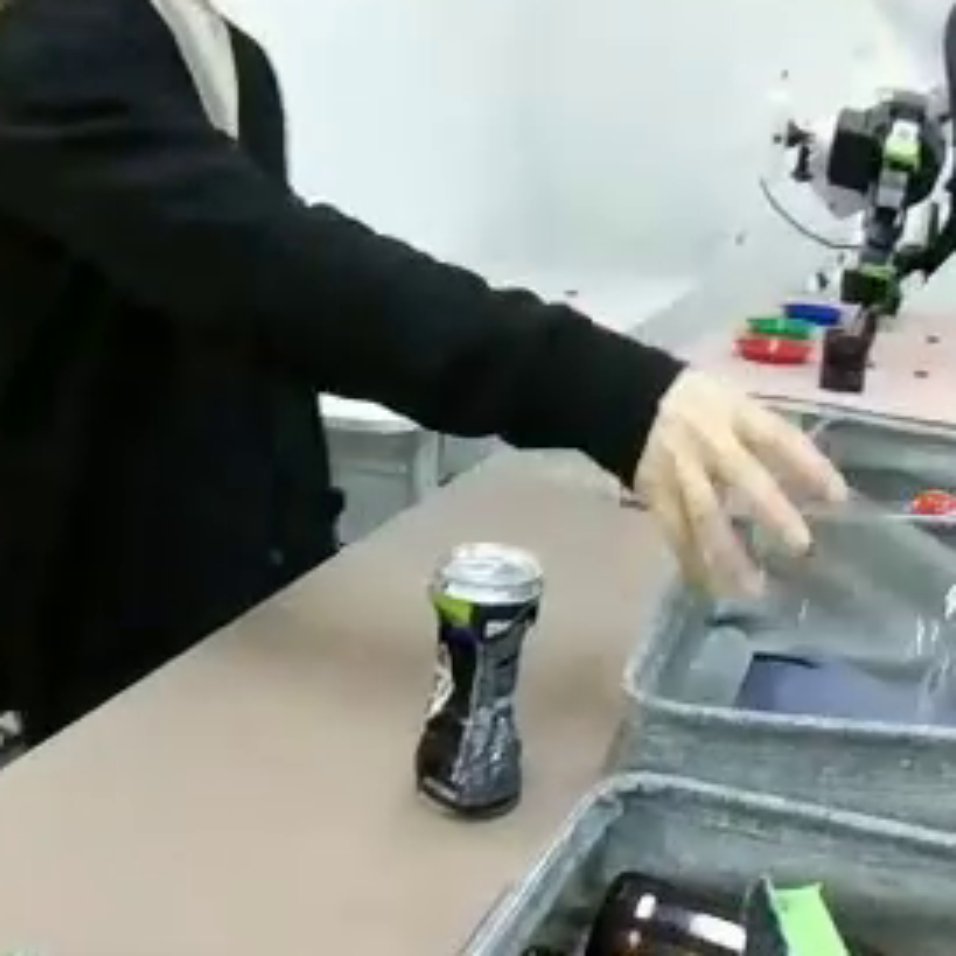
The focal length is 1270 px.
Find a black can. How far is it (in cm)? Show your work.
Location: (492, 583)
Opposite edges: (462, 813), (491, 548)
Apparent span = √((491 − 462)² + (813 − 548)²) = 267 px
Physical span ≈ 13.4 cm
Depth = focal length × physical span ÷ apparent span = 1270 × 13.4 ÷ 267 = 63.7 cm
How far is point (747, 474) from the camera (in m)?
0.65
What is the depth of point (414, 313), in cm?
71.6
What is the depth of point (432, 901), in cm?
57.7
